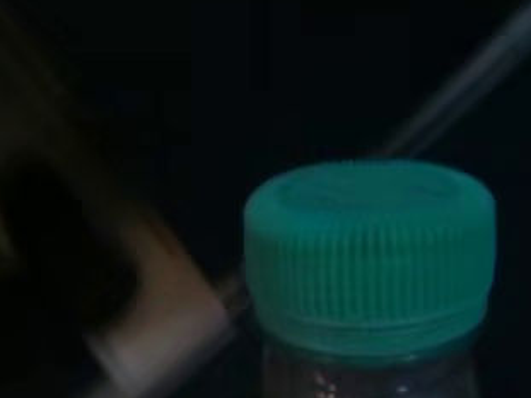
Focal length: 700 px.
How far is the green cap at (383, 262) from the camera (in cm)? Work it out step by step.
Physical size ≈ 2.7 cm
Edges: (245, 262), (494, 262)
Apparent size = 494 - 245 = 249 px
Distance = focal length × physical size / apparent size = 700 × 2.7 / 249 = 7.6 cm
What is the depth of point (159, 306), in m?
0.69
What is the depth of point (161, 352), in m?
0.68
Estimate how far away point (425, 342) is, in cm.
7.3
